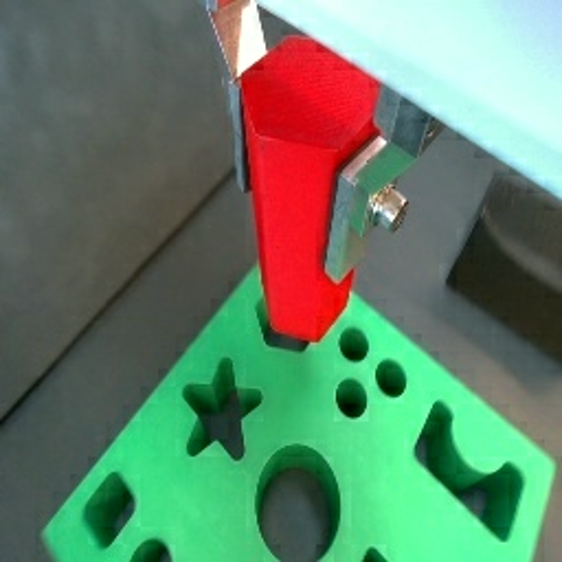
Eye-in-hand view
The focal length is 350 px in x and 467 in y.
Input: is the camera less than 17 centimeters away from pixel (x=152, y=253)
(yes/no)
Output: No.
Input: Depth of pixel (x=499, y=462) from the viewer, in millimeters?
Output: 220
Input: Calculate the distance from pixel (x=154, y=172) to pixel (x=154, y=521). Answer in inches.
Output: 9.7
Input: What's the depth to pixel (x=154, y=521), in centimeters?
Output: 20.8
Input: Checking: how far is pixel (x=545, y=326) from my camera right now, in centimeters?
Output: 29.1
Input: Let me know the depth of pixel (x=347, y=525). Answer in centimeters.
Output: 20.6
